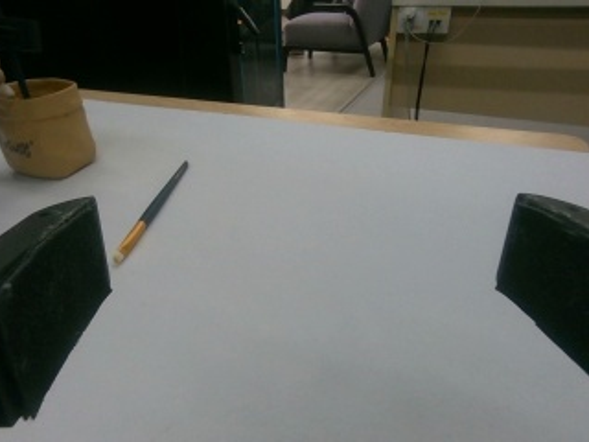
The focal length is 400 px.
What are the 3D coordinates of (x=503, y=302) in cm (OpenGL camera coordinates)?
(11.3, -4.5, -22.3)

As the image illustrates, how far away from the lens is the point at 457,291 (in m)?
0.23

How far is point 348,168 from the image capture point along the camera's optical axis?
0.37 m

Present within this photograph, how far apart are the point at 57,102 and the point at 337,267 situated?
0.28 m

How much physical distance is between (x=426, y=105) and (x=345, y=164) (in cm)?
131.1

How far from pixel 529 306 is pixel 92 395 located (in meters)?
0.18

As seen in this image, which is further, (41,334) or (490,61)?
(490,61)

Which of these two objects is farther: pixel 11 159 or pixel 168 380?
pixel 11 159

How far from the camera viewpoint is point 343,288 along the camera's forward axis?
0.778 feet

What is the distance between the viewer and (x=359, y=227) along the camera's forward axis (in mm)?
290

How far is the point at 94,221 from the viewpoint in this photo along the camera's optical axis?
0.08m

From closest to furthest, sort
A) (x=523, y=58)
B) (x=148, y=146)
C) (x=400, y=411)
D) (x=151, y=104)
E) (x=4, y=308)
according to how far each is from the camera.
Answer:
(x=4, y=308)
(x=400, y=411)
(x=148, y=146)
(x=151, y=104)
(x=523, y=58)

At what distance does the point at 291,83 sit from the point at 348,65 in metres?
0.77

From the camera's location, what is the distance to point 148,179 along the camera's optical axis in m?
0.36

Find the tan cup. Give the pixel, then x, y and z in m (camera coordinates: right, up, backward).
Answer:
(43, 127), at (-0.221, 0.082, -0.339)

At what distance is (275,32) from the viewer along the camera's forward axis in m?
1.96

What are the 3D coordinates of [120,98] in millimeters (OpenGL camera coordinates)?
(-290, 204, -651)

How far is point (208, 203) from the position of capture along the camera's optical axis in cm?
32.4
